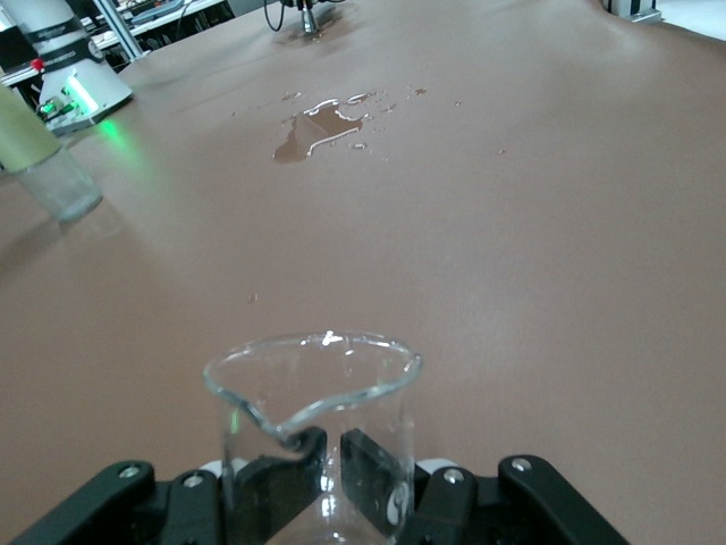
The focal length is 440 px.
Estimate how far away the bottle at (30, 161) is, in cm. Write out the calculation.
True size: about 7.0 cm
Edge pixels: (15, 175), (56, 138)
Size in the image = sqrt((56 - 15)^2 + (175 - 138)^2) = 55 px
Depth = focal length * true size / size in the image = 440 * 7.0 / 55 = 56.0 cm
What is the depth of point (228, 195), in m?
0.52
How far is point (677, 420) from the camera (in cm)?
20.1
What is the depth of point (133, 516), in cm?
9.8
